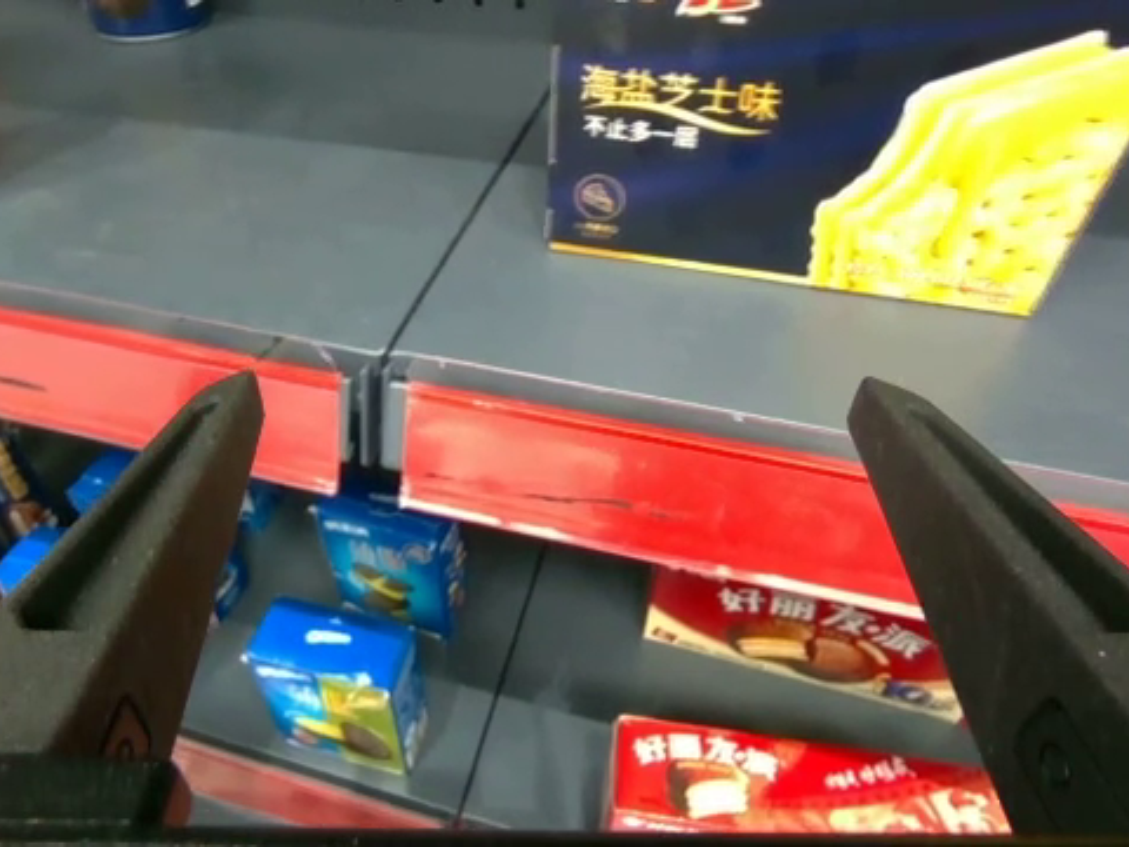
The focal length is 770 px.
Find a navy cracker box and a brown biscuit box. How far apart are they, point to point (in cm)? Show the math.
Navy cracker box: at (852, 144), depth: about 25.3 cm
Brown biscuit box: at (843, 645), depth: about 57.3 cm
Difference in the image plane: about 29.4 cm
Depth difference = 57.3 - 25.3 = 32.0 cm
Total distance = sqrt(difference in the image plane^2 + depth difference^2) = sqrt(29.4^2 + 32.0^2) = 43.5 cm
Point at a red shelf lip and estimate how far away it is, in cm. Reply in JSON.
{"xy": [64, 375], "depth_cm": 27.7}
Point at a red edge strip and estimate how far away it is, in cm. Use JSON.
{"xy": [236, 779], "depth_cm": 55.9}
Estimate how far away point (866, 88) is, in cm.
24.1
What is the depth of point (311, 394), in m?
0.254
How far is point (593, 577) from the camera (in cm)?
67.7
